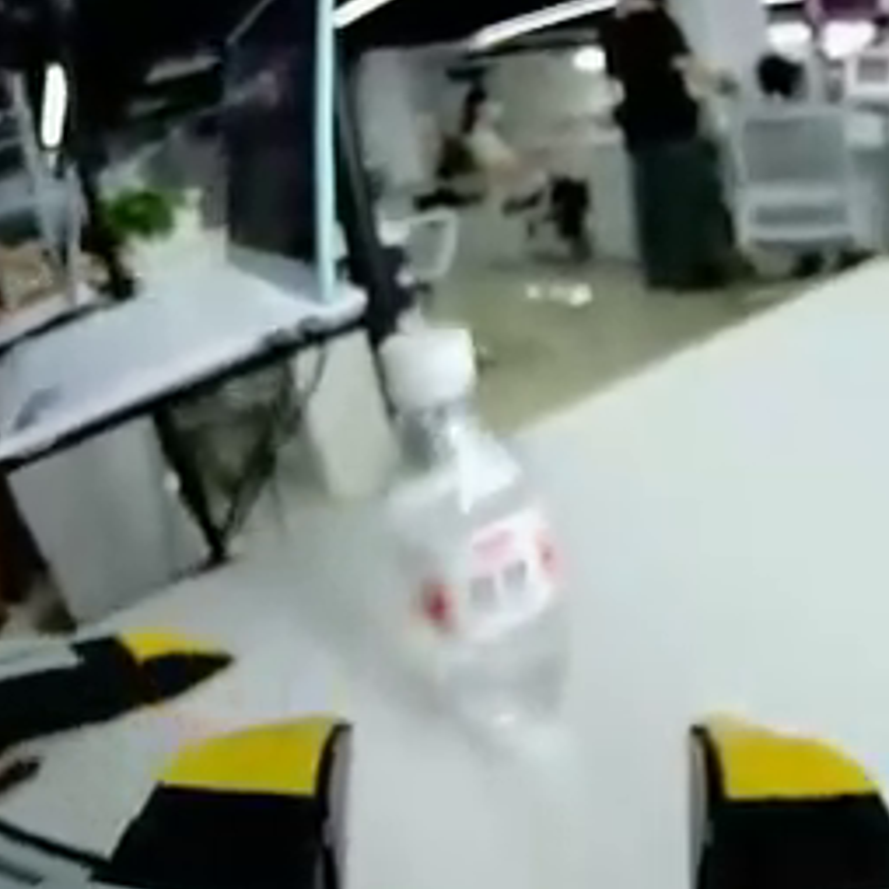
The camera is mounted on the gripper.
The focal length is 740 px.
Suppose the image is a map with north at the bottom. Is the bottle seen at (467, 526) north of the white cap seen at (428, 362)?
yes
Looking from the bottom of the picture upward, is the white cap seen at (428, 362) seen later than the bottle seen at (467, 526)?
yes
